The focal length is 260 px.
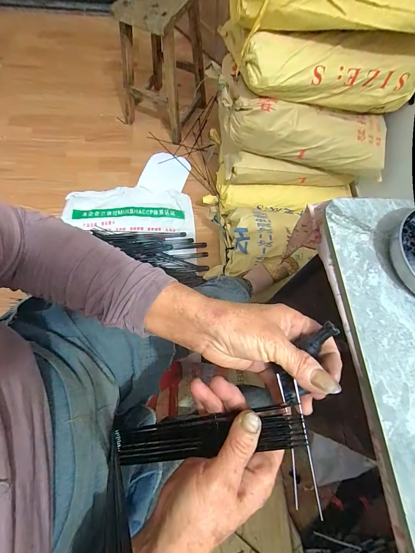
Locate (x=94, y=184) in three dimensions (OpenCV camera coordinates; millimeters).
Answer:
(-618, -502, 1409)

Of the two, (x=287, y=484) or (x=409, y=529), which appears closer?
(x=409, y=529)

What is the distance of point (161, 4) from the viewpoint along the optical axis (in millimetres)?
1086

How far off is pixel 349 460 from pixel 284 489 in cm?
24.3

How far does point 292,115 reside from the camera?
2.955 feet

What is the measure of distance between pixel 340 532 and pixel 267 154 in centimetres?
134.6

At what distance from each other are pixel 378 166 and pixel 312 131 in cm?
33.1

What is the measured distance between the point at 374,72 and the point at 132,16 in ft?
3.24

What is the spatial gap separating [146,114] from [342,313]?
1.70 m

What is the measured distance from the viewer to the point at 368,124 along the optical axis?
1003 millimetres

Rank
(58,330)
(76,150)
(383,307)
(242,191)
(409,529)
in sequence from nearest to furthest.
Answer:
(409,529) → (383,307) → (58,330) → (242,191) → (76,150)

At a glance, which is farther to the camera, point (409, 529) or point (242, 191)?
point (242, 191)

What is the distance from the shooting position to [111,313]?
9.51 inches

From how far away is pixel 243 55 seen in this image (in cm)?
74.8

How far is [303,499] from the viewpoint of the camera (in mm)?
870

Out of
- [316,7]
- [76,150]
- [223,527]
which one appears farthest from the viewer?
[76,150]

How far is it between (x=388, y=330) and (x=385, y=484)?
154 millimetres

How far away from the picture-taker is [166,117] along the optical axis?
151.4cm

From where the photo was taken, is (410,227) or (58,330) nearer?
(410,227)

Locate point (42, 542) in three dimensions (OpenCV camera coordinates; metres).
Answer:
(-0.120, 0.194, 0.188)

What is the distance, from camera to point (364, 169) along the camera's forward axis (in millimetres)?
1028

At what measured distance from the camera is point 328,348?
0.758ft

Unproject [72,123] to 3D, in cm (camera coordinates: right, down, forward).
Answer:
(-82.9, -94.1, 157.9)
